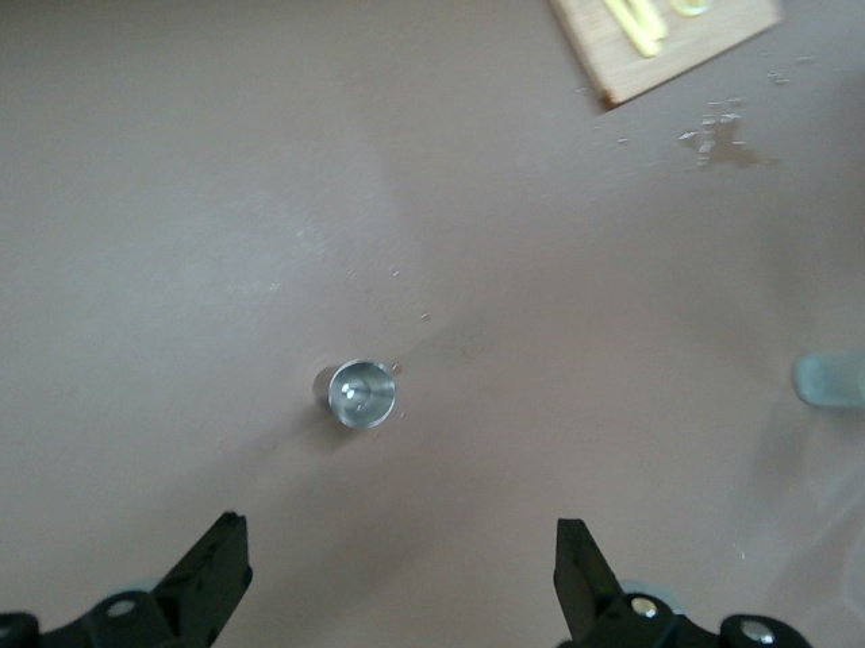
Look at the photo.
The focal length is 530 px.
Input: Find the distance between the small metal jigger located at column 362, row 393 and the camera.
[A] 0.78 metres
[B] 0.38 metres
Output: [B] 0.38 metres
Input: What's the sideways correction so the jaws line up with the small metal jigger located at column 362, row 393?
[A] 0.04 metres to the right
[B] 0.04 metres to the left
Output: [B] 0.04 metres to the left
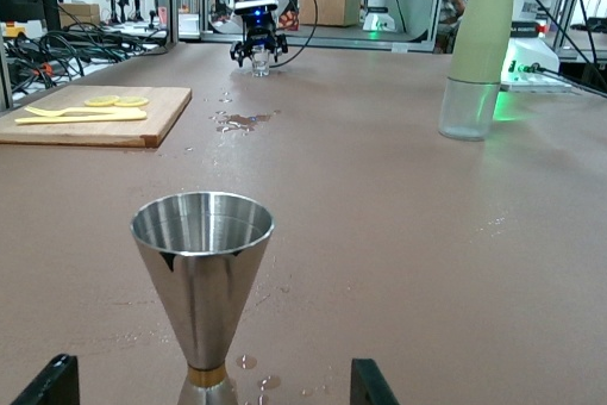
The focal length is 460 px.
Input: Find the distance between the jigger located at column 202, row 330 and the camera.
[A] 0.15 metres
[B] 0.22 metres
Output: [A] 0.15 metres
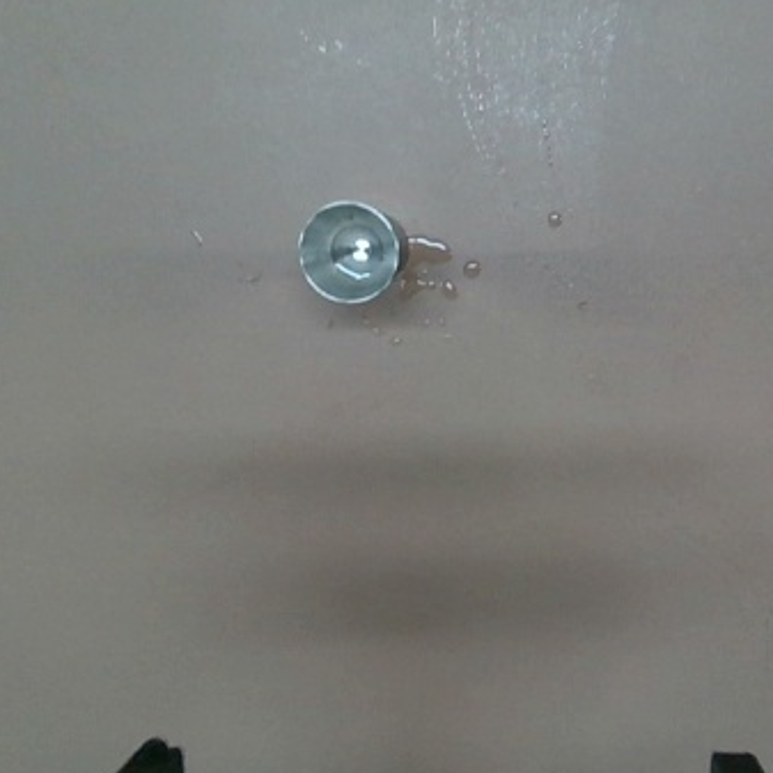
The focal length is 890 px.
Input: Find the distance between the metal jigger located at column 349, row 253 and the camera.
[A] 0.91 metres
[B] 0.20 metres
[C] 0.43 metres
[D] 1.93 metres
Output: [C] 0.43 metres
